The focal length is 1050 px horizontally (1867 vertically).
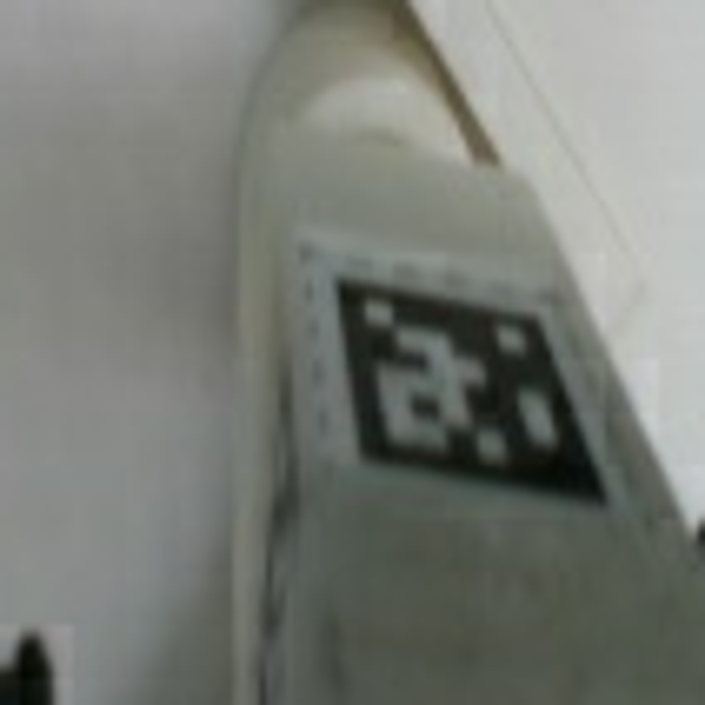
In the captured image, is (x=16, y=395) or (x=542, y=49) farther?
(x=16, y=395)

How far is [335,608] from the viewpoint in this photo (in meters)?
0.075

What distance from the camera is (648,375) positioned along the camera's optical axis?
0.140m

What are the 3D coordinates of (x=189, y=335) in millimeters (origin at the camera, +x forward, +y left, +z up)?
(161, 25, 1)

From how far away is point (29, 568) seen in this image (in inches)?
6.58

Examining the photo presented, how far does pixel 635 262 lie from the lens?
0.449ft

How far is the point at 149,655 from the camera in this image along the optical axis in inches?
6.78

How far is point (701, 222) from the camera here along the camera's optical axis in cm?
13.7

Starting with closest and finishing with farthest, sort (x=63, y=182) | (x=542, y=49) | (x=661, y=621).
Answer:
(x=661, y=621) → (x=542, y=49) → (x=63, y=182)

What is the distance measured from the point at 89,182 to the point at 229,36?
24 millimetres

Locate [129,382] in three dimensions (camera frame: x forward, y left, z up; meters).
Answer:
(0.162, 0.034, -0.003)

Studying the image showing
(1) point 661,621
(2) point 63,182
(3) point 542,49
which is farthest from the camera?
(2) point 63,182

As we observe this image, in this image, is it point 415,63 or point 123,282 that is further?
point 123,282

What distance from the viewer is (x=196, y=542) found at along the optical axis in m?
0.169

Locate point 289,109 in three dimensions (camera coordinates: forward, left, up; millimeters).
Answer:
(136, 8, 18)

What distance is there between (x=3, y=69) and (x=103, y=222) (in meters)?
0.019

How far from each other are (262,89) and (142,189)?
0.067 feet

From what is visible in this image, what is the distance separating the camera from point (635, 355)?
140 millimetres

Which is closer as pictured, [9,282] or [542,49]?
[542,49]

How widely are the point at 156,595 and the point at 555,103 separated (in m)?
0.079

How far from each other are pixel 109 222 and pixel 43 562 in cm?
3.4

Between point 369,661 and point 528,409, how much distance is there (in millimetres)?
17

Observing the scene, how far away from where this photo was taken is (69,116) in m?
0.152
